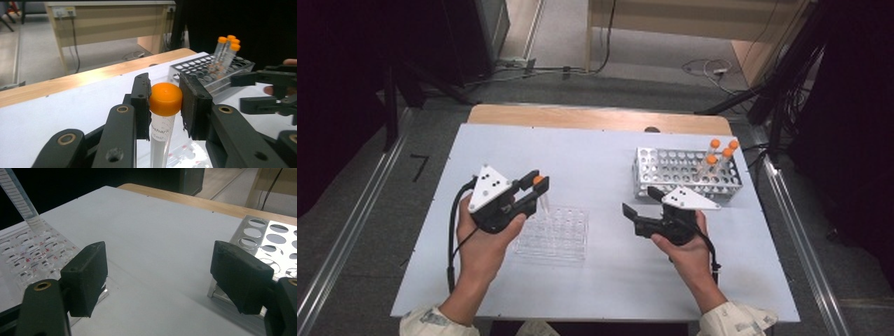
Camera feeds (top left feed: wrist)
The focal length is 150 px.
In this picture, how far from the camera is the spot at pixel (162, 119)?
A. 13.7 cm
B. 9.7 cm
B
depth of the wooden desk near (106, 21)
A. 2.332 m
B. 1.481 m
B
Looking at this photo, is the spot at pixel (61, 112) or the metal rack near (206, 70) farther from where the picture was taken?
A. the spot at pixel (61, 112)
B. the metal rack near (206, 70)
B
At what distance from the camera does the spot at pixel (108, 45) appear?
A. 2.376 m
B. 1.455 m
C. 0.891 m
A
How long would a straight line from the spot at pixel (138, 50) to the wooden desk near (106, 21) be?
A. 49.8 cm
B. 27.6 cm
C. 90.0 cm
C
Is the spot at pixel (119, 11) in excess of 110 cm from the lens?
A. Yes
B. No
A
